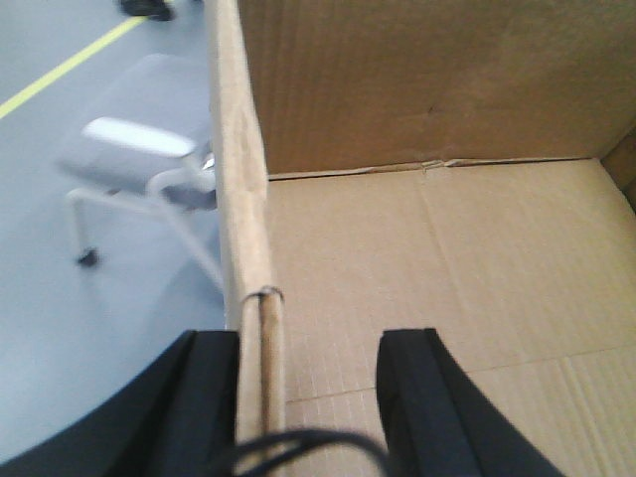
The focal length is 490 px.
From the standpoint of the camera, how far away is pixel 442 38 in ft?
0.897

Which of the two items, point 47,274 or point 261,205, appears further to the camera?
point 47,274

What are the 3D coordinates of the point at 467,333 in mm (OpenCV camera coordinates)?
(99, 72, 305)

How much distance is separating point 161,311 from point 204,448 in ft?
3.449

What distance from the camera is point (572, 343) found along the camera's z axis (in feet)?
1.022

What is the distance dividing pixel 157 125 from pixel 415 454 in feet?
3.225

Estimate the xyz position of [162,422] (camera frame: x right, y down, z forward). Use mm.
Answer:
(-24, 34, 82)

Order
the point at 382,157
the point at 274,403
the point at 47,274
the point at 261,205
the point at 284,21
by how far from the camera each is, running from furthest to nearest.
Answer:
1. the point at 47,274
2. the point at 382,157
3. the point at 284,21
4. the point at 261,205
5. the point at 274,403

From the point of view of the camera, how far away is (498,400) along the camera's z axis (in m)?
0.287

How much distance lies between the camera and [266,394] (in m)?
0.093

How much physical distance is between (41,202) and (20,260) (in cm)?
13.8

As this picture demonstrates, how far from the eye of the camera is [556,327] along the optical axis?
0.316 m

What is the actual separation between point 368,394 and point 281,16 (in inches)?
8.36

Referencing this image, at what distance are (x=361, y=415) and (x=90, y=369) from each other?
36.05 inches

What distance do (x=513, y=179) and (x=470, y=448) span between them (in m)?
0.335

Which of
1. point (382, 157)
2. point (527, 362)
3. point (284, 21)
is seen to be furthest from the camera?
point (382, 157)

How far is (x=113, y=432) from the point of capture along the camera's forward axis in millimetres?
72

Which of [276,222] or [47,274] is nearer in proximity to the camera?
[276,222]

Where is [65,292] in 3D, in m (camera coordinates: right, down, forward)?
(-0.500, 0.158, 1.022)

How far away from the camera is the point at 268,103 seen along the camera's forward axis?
0.299 meters

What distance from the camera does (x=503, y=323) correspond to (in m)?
0.313

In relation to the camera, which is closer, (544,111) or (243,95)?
(243,95)

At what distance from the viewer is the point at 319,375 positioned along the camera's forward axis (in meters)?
0.285
